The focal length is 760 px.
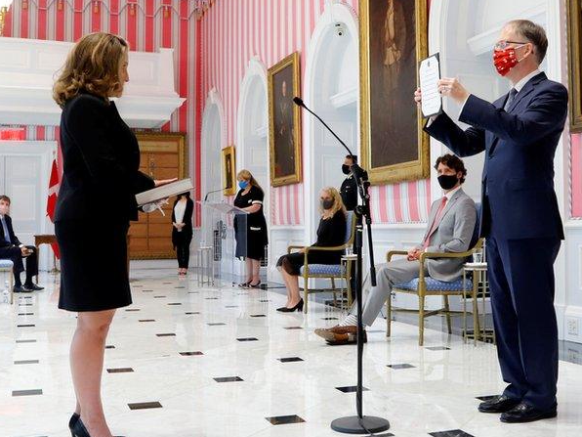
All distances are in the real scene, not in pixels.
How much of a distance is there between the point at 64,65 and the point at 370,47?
528 cm

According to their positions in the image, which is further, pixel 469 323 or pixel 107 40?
pixel 469 323

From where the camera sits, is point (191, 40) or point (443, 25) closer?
point (443, 25)

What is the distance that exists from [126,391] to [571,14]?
3583 millimetres

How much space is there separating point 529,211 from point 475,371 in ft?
4.45

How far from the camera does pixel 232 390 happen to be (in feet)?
12.0

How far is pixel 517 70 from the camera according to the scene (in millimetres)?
3111

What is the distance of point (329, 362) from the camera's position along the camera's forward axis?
14.4ft

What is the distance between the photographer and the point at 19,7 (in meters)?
13.4

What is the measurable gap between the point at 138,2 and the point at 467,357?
37.5 feet

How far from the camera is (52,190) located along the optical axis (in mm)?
10982

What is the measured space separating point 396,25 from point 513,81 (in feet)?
13.0

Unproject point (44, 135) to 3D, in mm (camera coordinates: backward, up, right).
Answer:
(-13810, 1531, -4549)

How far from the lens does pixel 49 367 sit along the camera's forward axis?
4264mm

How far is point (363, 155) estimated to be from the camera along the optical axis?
7731mm

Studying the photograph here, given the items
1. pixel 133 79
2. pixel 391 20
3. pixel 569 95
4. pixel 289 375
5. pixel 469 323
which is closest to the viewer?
pixel 289 375

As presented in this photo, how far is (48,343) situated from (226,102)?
807cm

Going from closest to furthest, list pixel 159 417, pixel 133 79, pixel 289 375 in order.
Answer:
1. pixel 159 417
2. pixel 289 375
3. pixel 133 79

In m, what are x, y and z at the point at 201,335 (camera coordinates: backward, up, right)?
(-5.47, -0.85, -0.65)

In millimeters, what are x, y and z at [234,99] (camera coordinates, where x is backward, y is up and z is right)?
(-12075, 1905, -899)

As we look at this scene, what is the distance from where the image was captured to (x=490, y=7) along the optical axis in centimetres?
631

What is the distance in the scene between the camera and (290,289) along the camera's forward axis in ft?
22.7

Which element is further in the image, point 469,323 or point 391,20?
point 391,20
